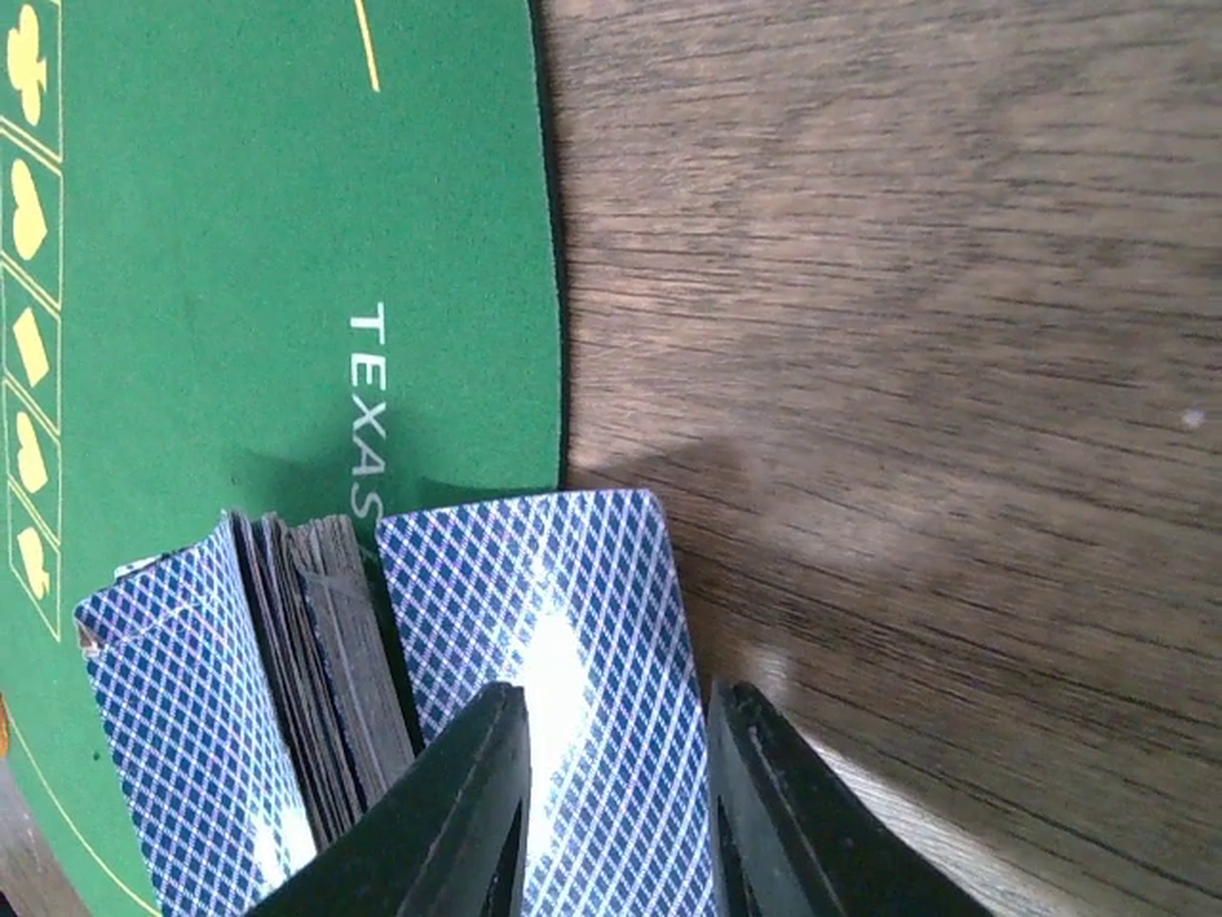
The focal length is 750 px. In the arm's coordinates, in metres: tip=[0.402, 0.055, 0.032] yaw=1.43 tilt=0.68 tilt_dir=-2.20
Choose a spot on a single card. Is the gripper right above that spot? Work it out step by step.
Single card: at (575, 652)
Spot straight below the gripper: (680, 686)
Offset right in the image ≈ -0.015 m
Offset up in the image ≈ 0.003 m
Image right, in the arm's axes = (cos(yaw), sin(yaw)) = (cos(1.43), sin(1.43)) = (0.140, 0.990)
Image up, in the arm's axes = (-sin(yaw), cos(yaw)) = (-0.990, 0.140)
Move = offset right × image right + offset up × image up = -0.015 × (0.140, 0.990) + 0.003 × (-0.990, 0.140) = (-0.005, -0.014) m
New position = tip + move = (0.402, 0.055) + (-0.005, -0.014) = (0.397, 0.041) m
Distance to move = √((-0.005)² + (-0.014)²) = 0.015 m
Lined up (within 0.02 m)? 0.015 < 0.02, so yes
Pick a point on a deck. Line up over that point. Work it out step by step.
Deck: at (270, 709)
Spot straight below the gripper: (680, 686)
Offset right in the image ≈ -0.059 m
Offset up in the image ≈ -0.009 m
Image right, in the arm's axes = (cos(yaw), sin(yaw)) = (cos(1.43), sin(1.43)) = (0.140, 0.990)
Image up, in the arm's axes = (-sin(yaw), cos(yaw)) = (-0.990, 0.140)
Move = offset right × image right + offset up × image up = -0.059 × (0.140, 0.990) + (-0.009) × (-0.990, 0.140) = (0.001, -0.060) m
New position = tip + move = (0.402, 0.055) + (0.001, -0.060) = (0.403, -0.005) m
Distance to move = √(0.001² + (-0.060)²) = 0.060 m
Already lined up (within 0.02 m)? 0.060 ≥ 0.02, so no
